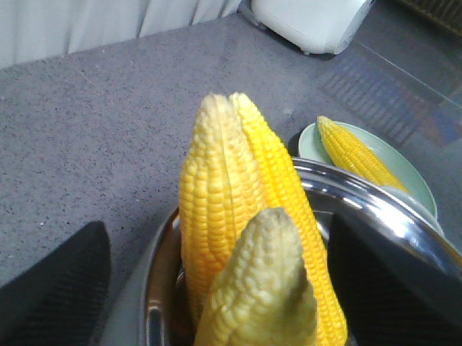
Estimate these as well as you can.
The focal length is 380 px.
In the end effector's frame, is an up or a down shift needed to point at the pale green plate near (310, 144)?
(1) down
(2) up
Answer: (1)
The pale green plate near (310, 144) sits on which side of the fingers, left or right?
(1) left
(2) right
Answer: (2)
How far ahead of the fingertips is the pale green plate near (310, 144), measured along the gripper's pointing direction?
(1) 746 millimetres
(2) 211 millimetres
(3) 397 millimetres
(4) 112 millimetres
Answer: (3)
